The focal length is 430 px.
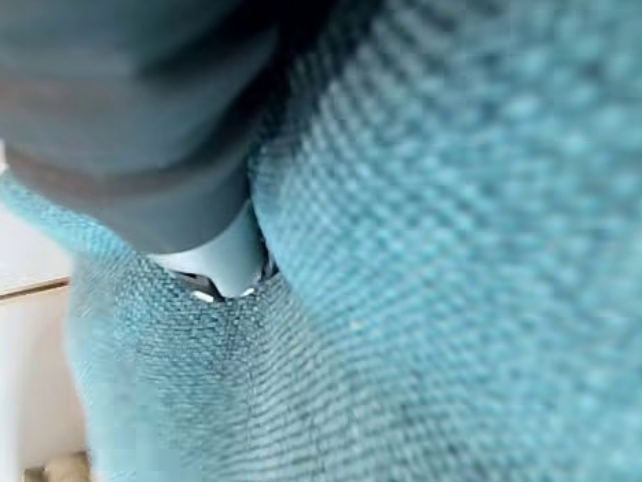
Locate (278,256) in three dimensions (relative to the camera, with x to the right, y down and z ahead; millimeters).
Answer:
(-9, 3, 88)

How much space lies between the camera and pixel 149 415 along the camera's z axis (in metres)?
0.118

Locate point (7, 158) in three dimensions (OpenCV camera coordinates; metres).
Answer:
(-0.054, -0.014, 0.069)

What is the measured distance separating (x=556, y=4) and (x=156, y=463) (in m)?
0.133

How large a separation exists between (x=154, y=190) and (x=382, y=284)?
0.135ft

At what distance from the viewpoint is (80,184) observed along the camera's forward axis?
70 millimetres

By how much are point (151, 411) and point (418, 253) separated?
93mm

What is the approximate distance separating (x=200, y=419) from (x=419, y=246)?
0.081 meters

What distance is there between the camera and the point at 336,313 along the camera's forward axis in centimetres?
8.3

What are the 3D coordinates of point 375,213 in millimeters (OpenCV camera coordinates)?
(8, -4, 65)

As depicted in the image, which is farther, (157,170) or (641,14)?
(157,170)

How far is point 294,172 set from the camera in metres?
0.075

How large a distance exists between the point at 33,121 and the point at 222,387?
0.248 feet

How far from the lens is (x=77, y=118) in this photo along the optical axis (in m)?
0.057

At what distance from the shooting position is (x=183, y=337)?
0.111 metres

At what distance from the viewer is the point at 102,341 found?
119 millimetres

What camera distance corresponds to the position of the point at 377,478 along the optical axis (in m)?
0.081

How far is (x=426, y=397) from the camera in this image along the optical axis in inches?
2.83

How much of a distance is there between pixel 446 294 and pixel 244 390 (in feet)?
0.201

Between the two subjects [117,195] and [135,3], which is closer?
[135,3]

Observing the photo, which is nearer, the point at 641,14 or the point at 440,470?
the point at 641,14
